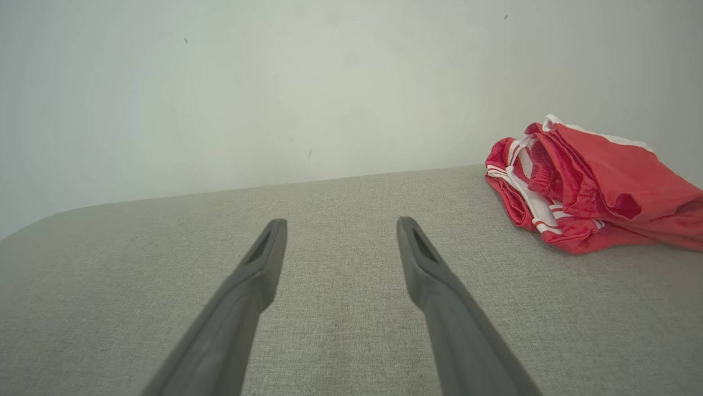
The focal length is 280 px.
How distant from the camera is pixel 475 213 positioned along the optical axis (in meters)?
0.311

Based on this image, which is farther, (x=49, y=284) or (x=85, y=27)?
(x=85, y=27)

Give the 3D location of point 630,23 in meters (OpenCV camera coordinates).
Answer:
(0.490, -0.308, 0.473)

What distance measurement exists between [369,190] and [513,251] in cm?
20.2

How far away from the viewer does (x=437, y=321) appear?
2.84 inches

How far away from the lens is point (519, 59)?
51.2 centimetres

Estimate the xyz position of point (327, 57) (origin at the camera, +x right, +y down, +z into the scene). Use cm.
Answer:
(-4.5, -26.0, 52.9)

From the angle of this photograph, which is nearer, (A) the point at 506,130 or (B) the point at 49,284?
(B) the point at 49,284

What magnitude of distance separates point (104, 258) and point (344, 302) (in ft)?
1.018

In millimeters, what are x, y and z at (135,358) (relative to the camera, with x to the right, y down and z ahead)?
(-170, 125, 199)

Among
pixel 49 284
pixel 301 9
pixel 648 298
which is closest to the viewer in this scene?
pixel 648 298

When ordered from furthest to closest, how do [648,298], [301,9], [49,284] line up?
[301,9] > [49,284] > [648,298]

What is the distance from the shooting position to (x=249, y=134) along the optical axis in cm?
60.2

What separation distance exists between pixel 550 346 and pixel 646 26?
0.635 metres

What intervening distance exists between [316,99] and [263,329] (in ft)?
1.519

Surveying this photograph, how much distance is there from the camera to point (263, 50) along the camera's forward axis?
53.0 centimetres

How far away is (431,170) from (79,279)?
483 millimetres

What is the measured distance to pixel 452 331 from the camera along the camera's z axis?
0.066m

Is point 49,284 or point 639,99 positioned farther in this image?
point 639,99

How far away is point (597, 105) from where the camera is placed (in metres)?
0.533

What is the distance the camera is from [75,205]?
707mm

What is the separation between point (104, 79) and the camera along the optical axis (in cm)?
56.7

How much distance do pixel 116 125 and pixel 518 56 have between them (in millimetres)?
838
